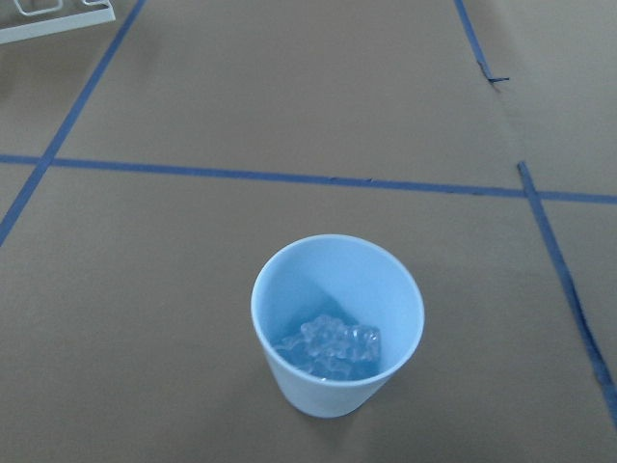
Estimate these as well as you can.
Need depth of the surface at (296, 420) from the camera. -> 23.7 cm
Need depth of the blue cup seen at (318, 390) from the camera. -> 20.1 cm
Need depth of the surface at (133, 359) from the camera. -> 25.7 cm
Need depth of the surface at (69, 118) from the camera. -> 41.6 cm
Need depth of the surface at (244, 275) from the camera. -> 30.1 cm
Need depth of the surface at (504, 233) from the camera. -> 33.7 cm
